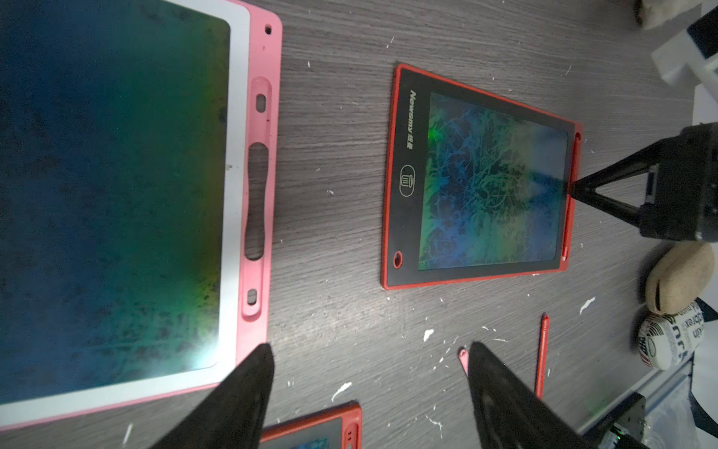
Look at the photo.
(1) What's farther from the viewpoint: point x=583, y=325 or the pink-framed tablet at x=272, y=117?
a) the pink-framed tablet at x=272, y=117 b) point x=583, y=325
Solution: b) point x=583, y=325
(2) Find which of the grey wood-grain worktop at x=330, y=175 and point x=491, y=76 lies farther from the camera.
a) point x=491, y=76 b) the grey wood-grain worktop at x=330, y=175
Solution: a) point x=491, y=76
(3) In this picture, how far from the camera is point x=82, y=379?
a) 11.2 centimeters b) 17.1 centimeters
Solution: a) 11.2 centimeters
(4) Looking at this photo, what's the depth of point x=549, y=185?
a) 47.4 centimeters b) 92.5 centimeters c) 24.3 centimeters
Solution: c) 24.3 centimeters
